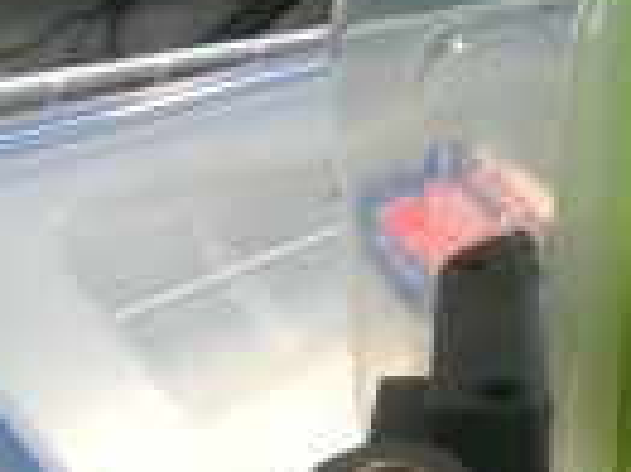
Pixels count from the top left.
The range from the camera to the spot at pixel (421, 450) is 8 centimetres.
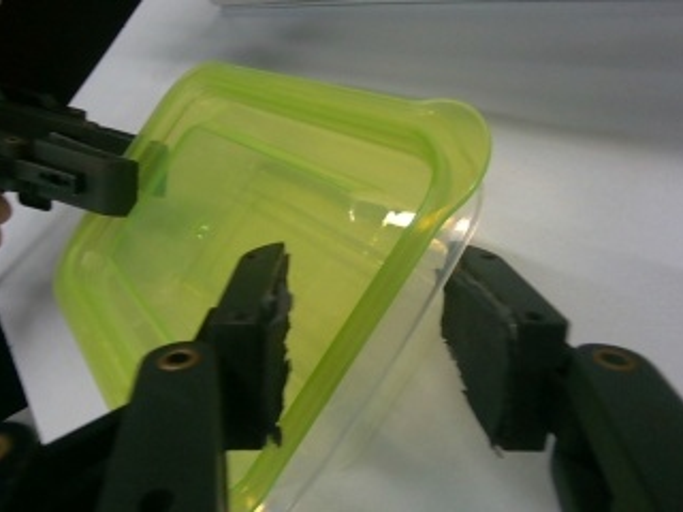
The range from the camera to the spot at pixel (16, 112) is 20 centimetres.
